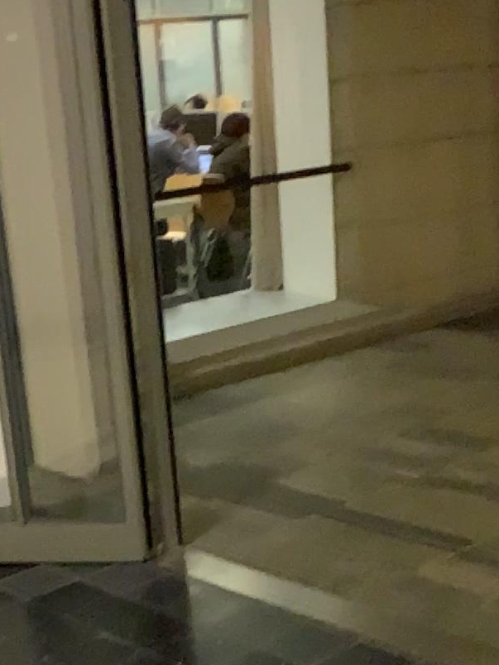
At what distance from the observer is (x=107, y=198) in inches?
163

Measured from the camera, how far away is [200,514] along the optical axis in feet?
14.8

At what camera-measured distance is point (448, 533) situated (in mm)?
4207

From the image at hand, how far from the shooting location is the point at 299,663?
3.33 m

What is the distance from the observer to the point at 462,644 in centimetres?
337

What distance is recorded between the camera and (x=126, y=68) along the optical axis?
13.3 ft
